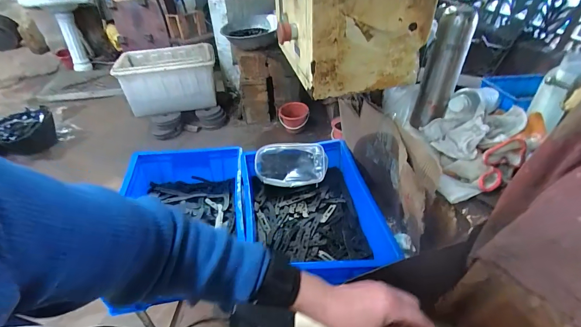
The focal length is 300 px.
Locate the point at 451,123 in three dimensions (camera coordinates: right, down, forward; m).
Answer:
(0.316, -0.078, 0.594)

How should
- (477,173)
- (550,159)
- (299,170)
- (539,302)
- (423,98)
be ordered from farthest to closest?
1. (299,170)
2. (423,98)
3. (477,173)
4. (550,159)
5. (539,302)

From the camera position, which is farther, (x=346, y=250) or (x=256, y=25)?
(x=256, y=25)

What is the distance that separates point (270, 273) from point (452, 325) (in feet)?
1.212

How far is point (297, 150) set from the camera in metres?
0.844

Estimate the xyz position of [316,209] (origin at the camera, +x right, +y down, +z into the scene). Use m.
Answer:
(0.068, 0.121, 0.794)

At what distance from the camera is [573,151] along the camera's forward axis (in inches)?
14.61

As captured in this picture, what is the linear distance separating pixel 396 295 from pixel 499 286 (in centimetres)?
16.8

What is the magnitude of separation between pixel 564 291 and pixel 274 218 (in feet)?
1.804

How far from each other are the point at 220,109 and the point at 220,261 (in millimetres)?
2042

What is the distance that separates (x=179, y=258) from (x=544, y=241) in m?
0.417

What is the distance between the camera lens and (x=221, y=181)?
93.4 cm

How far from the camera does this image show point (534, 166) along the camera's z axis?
16.10 inches

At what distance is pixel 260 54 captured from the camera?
2.137 m

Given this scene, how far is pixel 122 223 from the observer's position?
286mm

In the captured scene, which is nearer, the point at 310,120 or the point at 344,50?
the point at 344,50

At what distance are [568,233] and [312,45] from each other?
1.317 feet

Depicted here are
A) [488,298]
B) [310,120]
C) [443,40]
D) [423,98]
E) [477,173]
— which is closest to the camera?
[488,298]

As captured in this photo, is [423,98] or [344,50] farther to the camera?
[423,98]

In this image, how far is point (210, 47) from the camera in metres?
2.449

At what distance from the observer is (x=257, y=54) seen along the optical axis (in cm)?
214.0

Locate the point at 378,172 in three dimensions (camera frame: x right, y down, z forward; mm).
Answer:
(212, 22, 723)

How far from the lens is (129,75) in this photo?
2160 millimetres
